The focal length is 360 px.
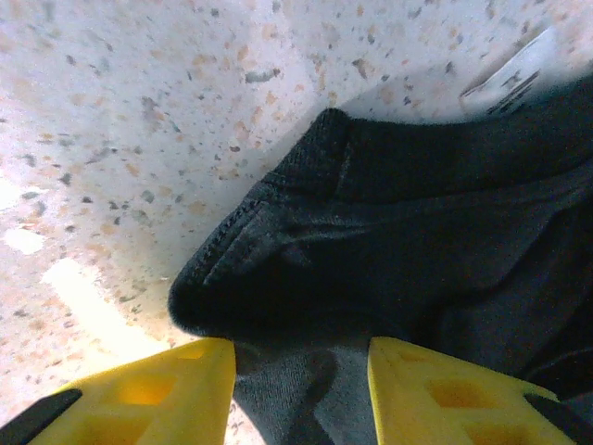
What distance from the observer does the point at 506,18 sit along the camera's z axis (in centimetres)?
9.2

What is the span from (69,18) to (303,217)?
0.201 ft

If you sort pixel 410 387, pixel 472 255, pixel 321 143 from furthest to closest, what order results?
pixel 472 255, pixel 321 143, pixel 410 387

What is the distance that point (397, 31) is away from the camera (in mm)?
85

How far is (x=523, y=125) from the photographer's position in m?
0.101

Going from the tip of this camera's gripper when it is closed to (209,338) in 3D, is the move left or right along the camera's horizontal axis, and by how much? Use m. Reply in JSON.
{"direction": "left", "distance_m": 0.022}

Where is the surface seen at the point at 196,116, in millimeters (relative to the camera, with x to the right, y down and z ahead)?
(-22, -23, 80)

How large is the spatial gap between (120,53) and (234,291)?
0.060m

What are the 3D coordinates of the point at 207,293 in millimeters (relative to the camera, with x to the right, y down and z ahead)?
(-23, 18, 93)

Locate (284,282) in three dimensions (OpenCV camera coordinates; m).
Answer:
(-0.003, 0.016, 0.098)

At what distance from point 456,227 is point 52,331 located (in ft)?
0.370

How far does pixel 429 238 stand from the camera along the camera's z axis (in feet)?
0.348

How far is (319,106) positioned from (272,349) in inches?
2.56

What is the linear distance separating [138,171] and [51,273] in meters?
0.032

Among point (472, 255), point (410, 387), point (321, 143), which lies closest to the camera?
point (410, 387)

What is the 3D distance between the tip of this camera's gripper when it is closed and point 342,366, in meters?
0.022

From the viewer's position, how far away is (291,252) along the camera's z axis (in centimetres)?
9.5

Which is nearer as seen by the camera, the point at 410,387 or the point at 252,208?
the point at 410,387

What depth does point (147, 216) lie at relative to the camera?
0.085 m

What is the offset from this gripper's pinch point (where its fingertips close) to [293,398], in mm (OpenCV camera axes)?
(-2, 20, 18)

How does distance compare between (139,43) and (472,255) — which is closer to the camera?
(139,43)

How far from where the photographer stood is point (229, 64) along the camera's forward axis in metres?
0.078

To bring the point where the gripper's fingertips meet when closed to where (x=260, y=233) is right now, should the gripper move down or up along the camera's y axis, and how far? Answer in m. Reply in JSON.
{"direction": "up", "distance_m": 0.032}

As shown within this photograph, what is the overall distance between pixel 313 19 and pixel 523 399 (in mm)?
84

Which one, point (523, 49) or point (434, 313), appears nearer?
point (523, 49)

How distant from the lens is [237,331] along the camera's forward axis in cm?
9.6

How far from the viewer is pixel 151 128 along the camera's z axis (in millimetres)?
78
